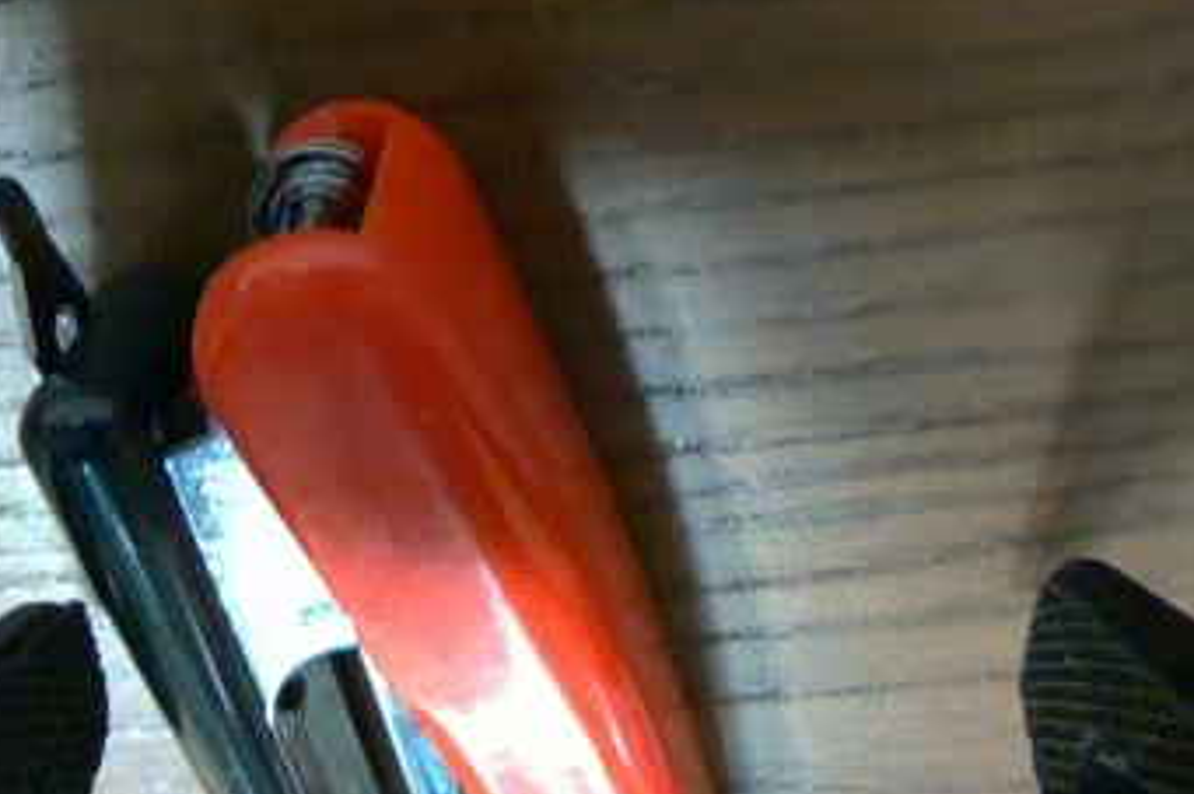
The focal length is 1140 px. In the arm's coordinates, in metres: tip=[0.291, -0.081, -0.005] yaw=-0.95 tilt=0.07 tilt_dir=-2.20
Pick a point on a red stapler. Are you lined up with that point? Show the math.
Red stapler: pixel (467, 561)
Where the gripper would land: (519, 688)
Gap right in the picture: about -0.004 m
Gap up in the picture: about 0.026 m
Picture right, in the arm's axes = (cos(yaw), sin(yaw)) = (cos(-0.95), sin(-0.95)) = (0.582, -0.813)
Picture up, in the arm's axes = (-sin(yaw), cos(yaw)) = (0.813, 0.582)
Move = gap right * picture right + gap up * picture up = -0.004 * (0.582, -0.813) + 0.026 * (0.813, 0.582) = (0.019, 0.018) m
New position = tip + move = (0.291, -0.081) + (0.019, 0.018) = (0.310, -0.063) m
Length of the move = sqrt(0.019^2 + 0.018^2) = 0.026 m
Lined up (within 0.02 m)? 0.026 >= 0.02, so no
